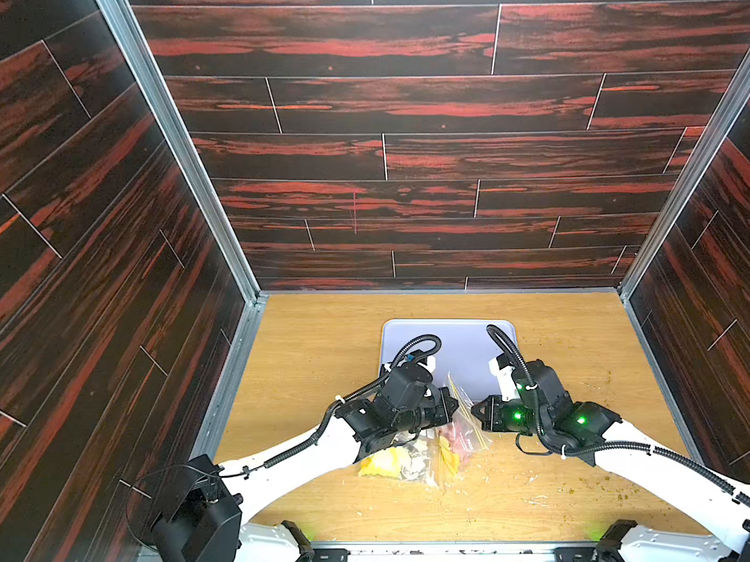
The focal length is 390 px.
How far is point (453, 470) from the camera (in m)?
0.861
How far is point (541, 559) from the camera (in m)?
0.792
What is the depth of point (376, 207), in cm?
99.0
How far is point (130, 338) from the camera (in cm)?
75.1
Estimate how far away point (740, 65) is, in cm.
77.5
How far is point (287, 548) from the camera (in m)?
0.613
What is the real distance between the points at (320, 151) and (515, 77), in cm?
44.4
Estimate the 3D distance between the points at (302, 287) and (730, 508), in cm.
113.5
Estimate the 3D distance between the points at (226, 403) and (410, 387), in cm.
63.4
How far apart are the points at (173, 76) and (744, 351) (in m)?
1.285
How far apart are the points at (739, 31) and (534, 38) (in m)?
0.384
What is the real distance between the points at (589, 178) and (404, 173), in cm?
45.1
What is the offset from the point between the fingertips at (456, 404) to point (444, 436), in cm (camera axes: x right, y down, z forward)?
-2.3, 7.6, 4.1
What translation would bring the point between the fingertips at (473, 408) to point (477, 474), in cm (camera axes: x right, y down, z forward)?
1.7, 16.1, 6.7
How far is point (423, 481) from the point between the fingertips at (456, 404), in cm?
18.7
